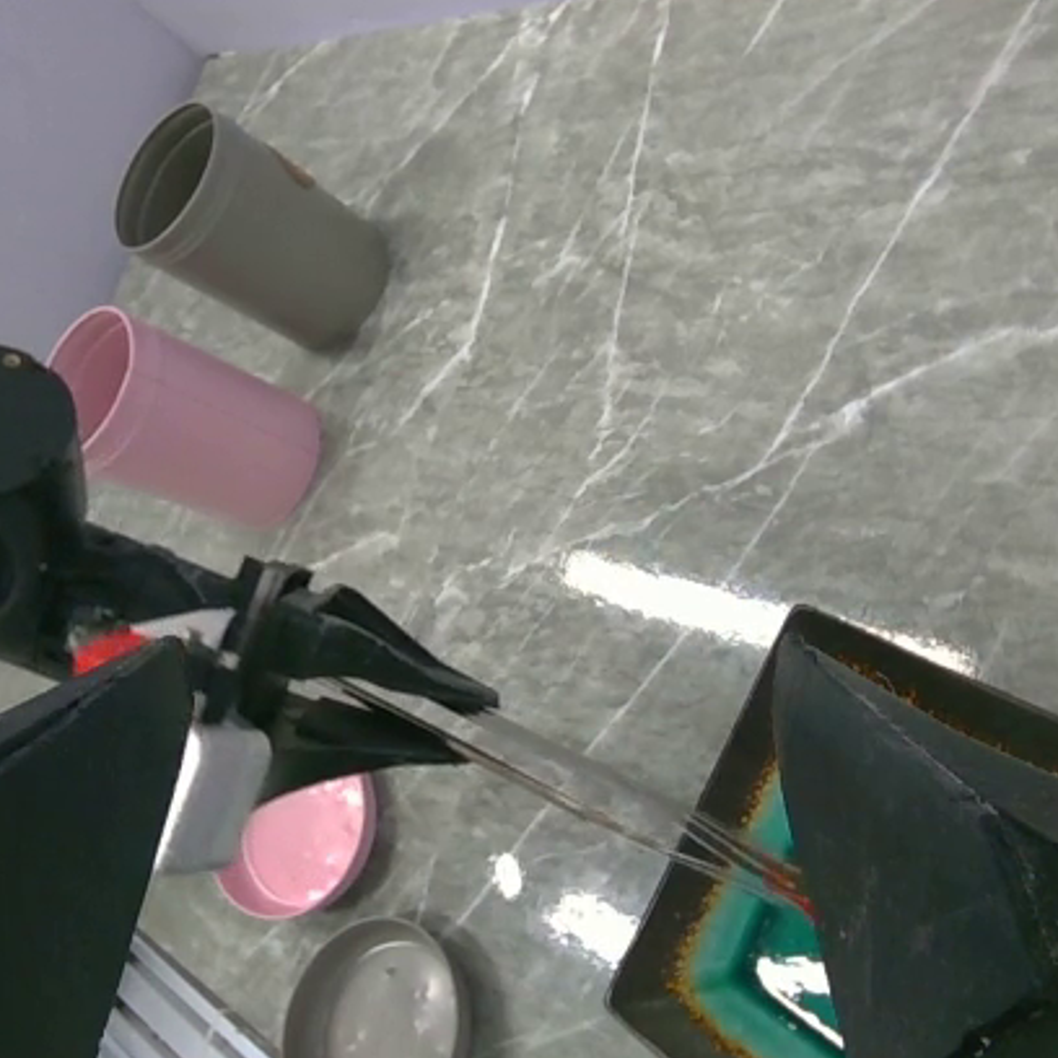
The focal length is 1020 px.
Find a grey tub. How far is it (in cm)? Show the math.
Pixel: (247, 229)
Edges: (134, 161), (379, 295)
Size in the image = √((379 - 134)² + (295 - 161)²) = 279 px
True size ≈ 18.4 cm
Depth = focal length × true size / size in the image = 1020 × 18.4 / 279 = 67.3 cm
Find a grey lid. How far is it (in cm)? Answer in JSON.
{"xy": [377, 1038], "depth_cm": 54.7}
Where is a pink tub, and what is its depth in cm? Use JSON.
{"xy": [195, 426], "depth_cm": 64.1}
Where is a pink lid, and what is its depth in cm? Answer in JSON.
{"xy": [299, 844], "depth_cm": 61.8}
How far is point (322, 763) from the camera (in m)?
0.36
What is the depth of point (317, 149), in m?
0.83
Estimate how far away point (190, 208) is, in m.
0.61
